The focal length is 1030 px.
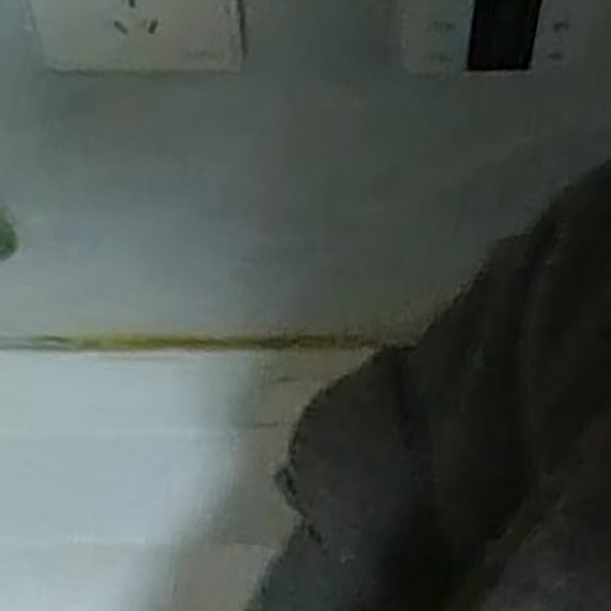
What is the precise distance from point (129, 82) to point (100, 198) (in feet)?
0.35

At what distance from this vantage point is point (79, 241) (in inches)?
23.66

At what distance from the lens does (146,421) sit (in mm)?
671

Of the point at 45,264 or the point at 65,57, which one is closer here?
the point at 65,57

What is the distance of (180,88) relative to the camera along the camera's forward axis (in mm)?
473

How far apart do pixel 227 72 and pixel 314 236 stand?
14.5 cm

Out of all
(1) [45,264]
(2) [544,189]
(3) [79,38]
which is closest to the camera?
(3) [79,38]

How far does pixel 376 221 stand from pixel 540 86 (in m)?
0.14

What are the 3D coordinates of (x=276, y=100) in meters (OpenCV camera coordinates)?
(-0.013, -0.094, 0.473)

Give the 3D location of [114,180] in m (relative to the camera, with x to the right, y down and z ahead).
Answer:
(-0.101, -0.066, 0.553)

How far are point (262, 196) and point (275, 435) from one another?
17.7 cm

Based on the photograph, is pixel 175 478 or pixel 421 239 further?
pixel 175 478

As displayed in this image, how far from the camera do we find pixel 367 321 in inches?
26.10

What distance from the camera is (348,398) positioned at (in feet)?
1.37

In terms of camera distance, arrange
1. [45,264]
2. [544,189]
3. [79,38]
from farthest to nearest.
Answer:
1. [45,264]
2. [544,189]
3. [79,38]

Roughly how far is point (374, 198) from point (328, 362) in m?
0.16

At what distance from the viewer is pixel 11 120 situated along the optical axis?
506 mm

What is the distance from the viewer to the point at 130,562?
0.64 metres

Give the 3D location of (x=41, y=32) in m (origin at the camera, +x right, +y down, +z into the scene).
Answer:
(-0.113, -0.118, 0.451)

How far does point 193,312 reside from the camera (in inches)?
26.15

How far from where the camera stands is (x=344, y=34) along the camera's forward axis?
44.3cm

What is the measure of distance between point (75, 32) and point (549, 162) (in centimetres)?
23.1

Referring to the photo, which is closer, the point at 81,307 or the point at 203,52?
the point at 203,52
